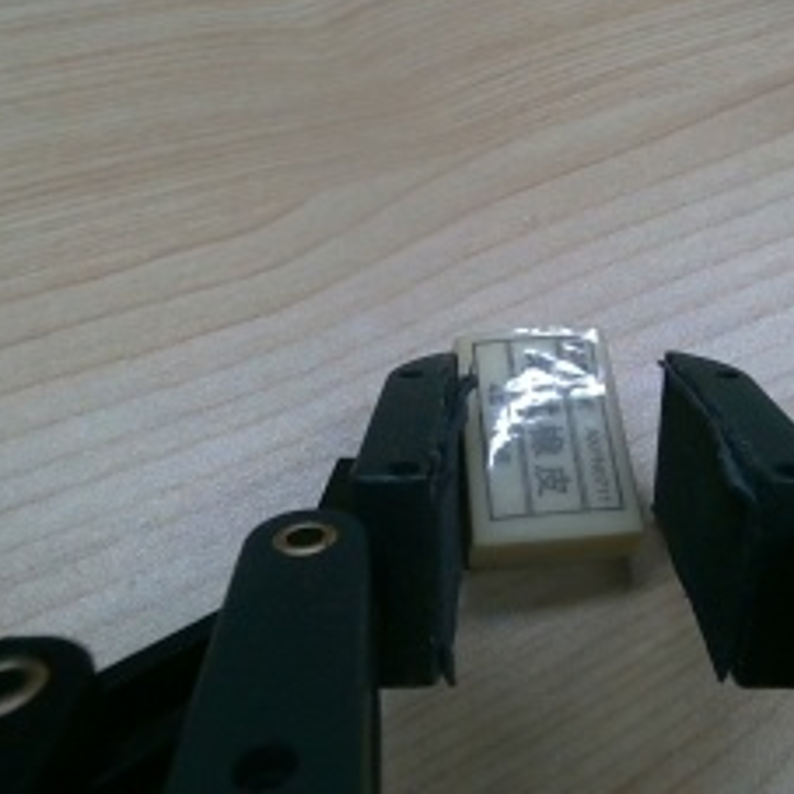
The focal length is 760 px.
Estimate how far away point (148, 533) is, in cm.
10.8
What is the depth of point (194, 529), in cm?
10.9
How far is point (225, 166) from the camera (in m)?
0.144
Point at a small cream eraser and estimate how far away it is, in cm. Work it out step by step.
Pixel: (550, 484)
Edge pixels: (542, 328), (557, 559)
Apparent size = sqrt((557 - 542)^2 + (559 - 328)^2) = 231 px
Physical size ≈ 2.9 cm
Depth = focal length * physical size / apparent size = 760 * 2.9 / 231 = 9.5 cm
